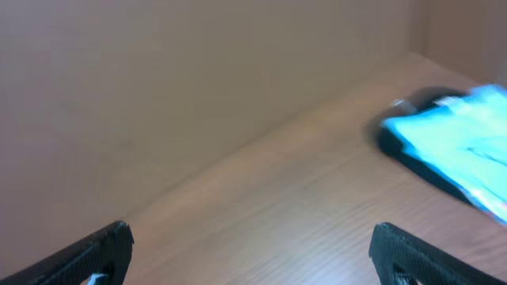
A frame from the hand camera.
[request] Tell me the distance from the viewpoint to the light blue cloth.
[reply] Estimated at 44 cm.
